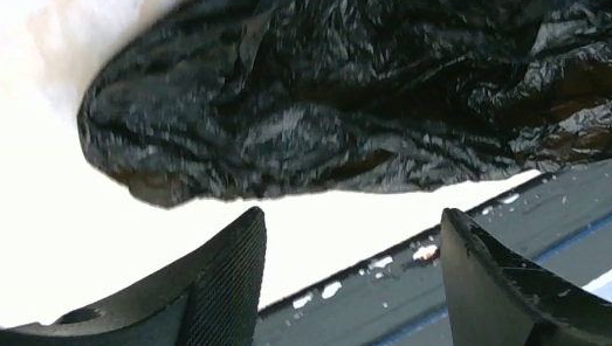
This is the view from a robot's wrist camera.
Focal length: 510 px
1. From where the camera sits, does pixel (610, 45) lie nearer than pixel (563, 256)?
(A) Yes (B) No
A
2. Camera distance of pixel (270, 246)?
(A) 0.055 m (B) 0.118 m (C) 0.254 m (D) 0.546 m
C
3. the depth at pixel (135, 194)?
(A) 0.196 m (B) 0.107 m
A
4. What distance separates pixel (610, 45) from pixel (270, 246)?
(A) 0.172 m (B) 0.909 m (C) 0.300 m (D) 0.522 m
A
5. Please report the distance between the lens and pixel (173, 248).
(A) 0.690 m (B) 0.235 m (C) 1.183 m (D) 0.403 m
B
6. what is distance of pixel (394, 150) to the camera
(A) 0.195 m (B) 0.407 m
A
